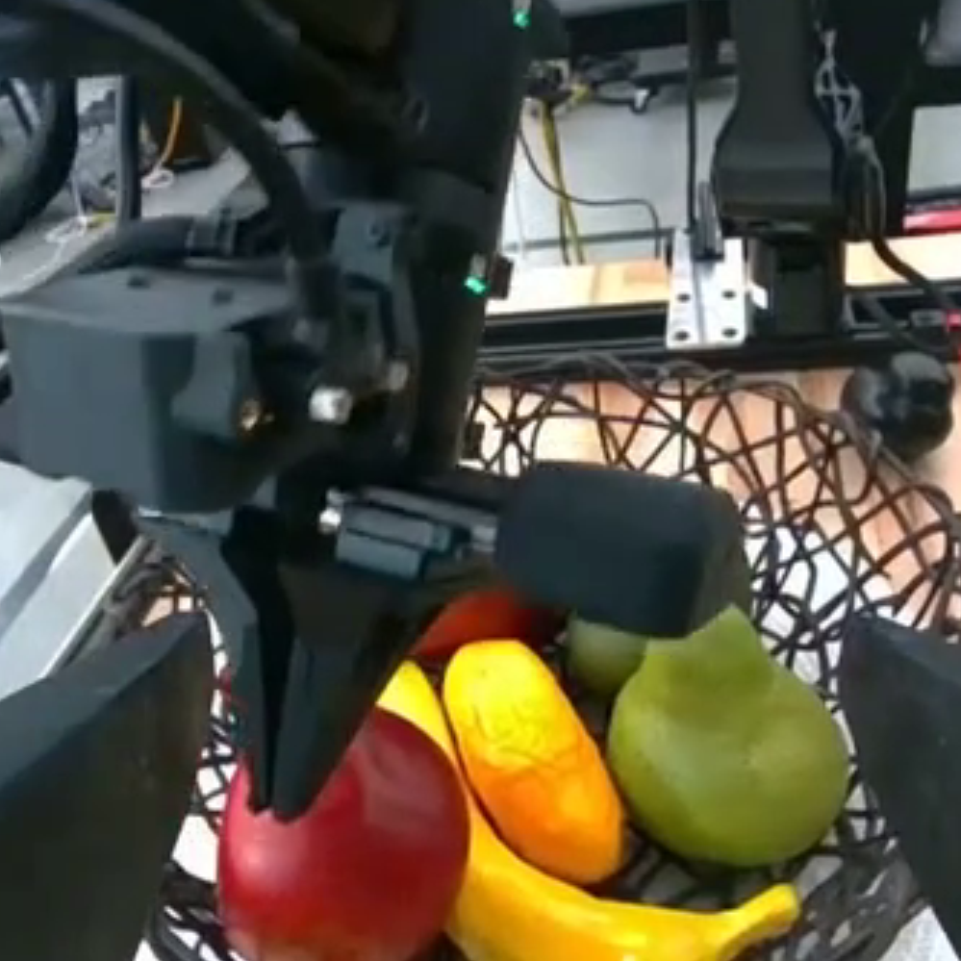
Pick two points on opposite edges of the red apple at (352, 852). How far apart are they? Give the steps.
True size ≈ 7.2 cm
Edge pixels: (220, 912), (462, 804)
Size in pixels = √((462 − 220)² + (912 − 804)²) = 265 px
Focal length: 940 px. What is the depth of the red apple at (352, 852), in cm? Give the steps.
Distance = focal length × true size / size in pixels = 940 × 7.2 / 265 = 25.5 cm
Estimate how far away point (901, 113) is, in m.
0.899
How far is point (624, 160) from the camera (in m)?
3.253
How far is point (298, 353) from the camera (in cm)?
15.4
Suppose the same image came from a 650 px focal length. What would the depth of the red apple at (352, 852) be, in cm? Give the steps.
Distance = focal length × true size / size in pixels = 650 × 7.2 / 265 = 17.7 cm
